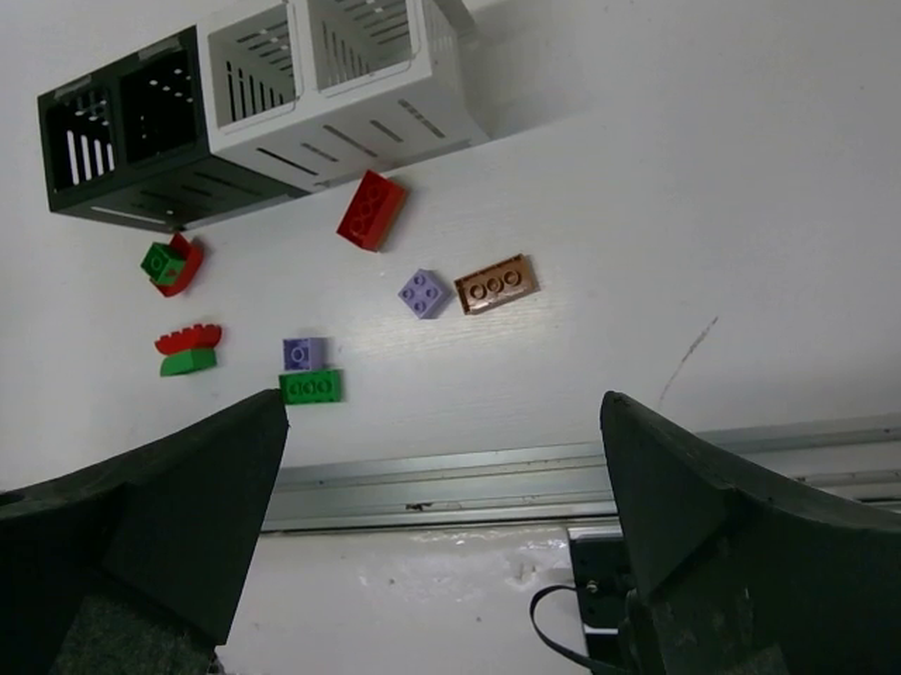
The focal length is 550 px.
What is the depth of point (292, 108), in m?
0.393
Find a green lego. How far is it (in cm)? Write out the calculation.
Location: (164, 263)
Opposite edges: (153, 280), (172, 247)
Size in pixels = √((172 - 153)² + (280 - 247)²) = 38 px
True size ≈ 3.9 cm
Depth = focal length · true size / size in pixels = 550 · 3.9 / 38 = 56.4 cm
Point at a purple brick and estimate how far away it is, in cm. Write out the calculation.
Location: (424, 294)
Opposite edges: (411, 280), (439, 309)
Size in pixels = √((439 - 411)² + (309 - 280)²) = 40 px
True size ≈ 3.5 cm
Depth = focal length · true size / size in pixels = 550 · 3.5 / 40 = 48.1 cm
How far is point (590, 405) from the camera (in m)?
0.449
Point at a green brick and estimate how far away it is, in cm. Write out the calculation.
Location: (186, 362)
Opposite edges: (161, 366), (216, 357)
Size in pixels = √((216 - 161)² + (366 - 357)²) = 56 px
True size ≈ 5.6 cm
Depth = focal length · true size / size in pixels = 550 · 5.6 / 56 = 55.0 cm
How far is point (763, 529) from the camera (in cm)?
6.8
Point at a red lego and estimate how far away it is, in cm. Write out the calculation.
Location: (376, 203)
Opposite edges: (356, 243), (388, 180)
Size in pixels = √((388 - 356)² + (243 - 180)²) = 71 px
True size ≈ 6.3 cm
Depth = focal length · true size / size in pixels = 550 · 6.3 / 71 = 48.8 cm
